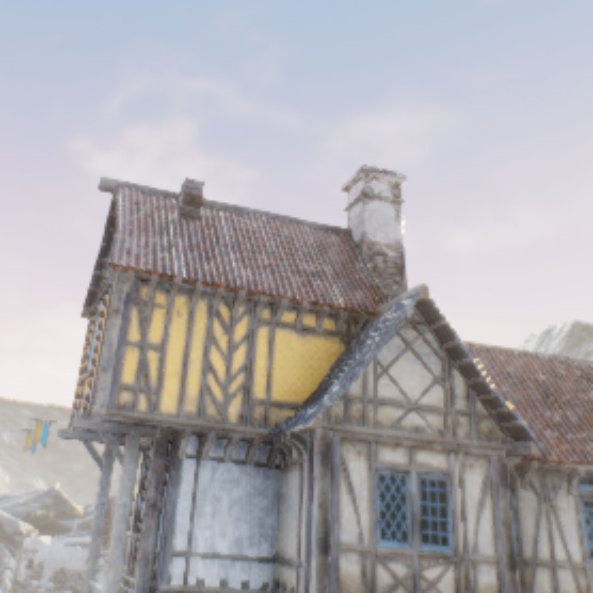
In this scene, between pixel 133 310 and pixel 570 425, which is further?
pixel 570 425

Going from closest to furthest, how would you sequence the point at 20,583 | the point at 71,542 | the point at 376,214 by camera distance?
the point at 376,214 < the point at 20,583 < the point at 71,542

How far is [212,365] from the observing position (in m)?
15.5

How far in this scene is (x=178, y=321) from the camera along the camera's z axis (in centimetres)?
1541

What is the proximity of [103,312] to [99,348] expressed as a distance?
2.90 feet

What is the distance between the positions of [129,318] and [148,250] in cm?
169

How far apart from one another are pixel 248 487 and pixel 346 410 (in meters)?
3.02

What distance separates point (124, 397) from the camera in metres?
14.6

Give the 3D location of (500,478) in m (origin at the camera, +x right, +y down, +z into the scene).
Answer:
(4.04, 3.53, 15.36)

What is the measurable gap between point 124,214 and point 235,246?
9.50 ft

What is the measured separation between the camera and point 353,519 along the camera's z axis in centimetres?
1410

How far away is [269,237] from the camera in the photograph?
18.3 meters

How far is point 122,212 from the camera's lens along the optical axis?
16.8 m

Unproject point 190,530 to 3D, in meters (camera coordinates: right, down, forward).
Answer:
(-2.26, 4.63, 15.11)

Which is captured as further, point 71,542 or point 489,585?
point 71,542

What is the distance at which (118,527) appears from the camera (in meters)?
14.7

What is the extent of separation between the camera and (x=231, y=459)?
51.8 ft

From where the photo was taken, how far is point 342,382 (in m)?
14.1

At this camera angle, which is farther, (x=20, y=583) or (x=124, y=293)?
(x=20, y=583)

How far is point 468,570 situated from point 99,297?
32.3ft

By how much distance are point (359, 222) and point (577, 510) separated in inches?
335

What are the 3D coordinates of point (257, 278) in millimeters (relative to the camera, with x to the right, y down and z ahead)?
(-1003, -490, 16365)

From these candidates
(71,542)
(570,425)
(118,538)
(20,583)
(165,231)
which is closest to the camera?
(118,538)
